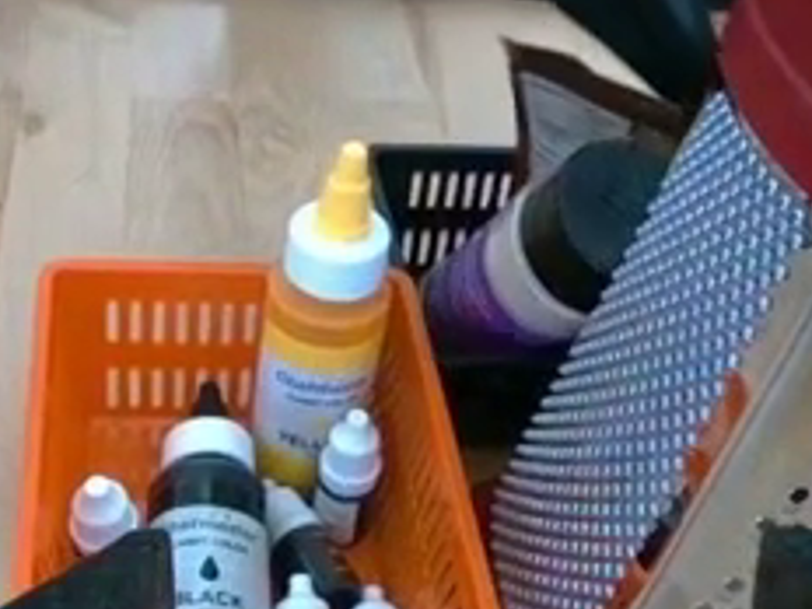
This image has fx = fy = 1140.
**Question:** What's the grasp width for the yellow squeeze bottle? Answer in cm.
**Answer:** approximately 3.3 centimeters

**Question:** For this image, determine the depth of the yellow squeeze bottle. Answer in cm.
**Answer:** approximately 29.8 centimeters

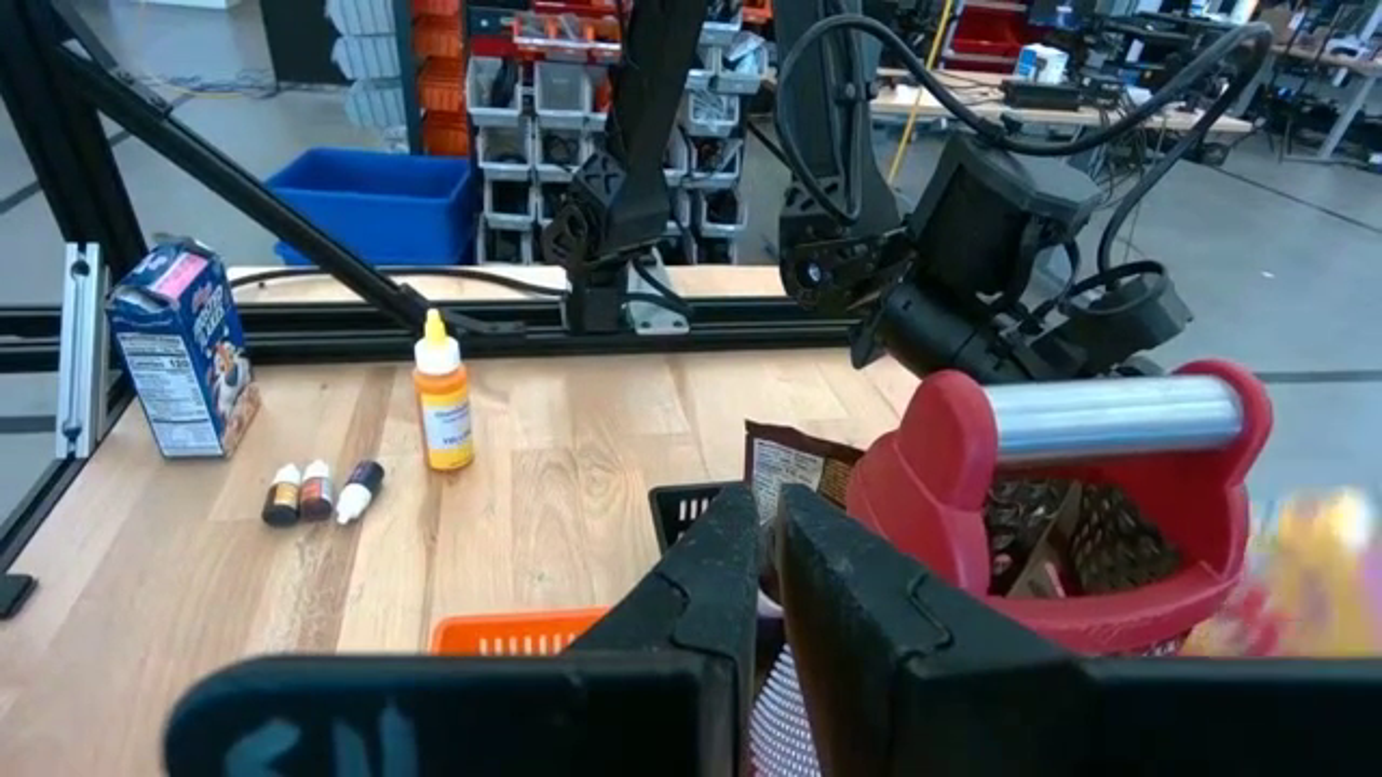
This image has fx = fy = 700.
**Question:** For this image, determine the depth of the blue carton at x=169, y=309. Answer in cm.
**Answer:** approximately 41.1 centimeters

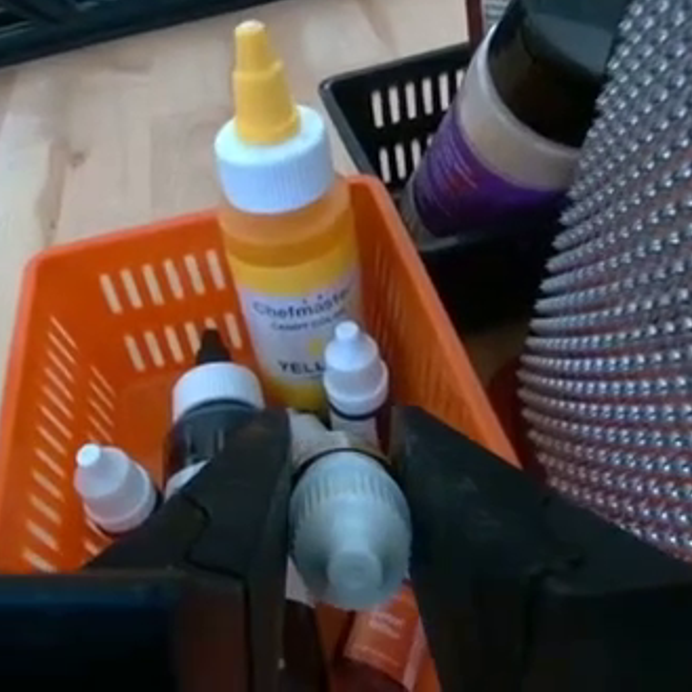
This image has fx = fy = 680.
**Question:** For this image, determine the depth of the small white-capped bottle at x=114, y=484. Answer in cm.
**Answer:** approximately 16.7 centimeters

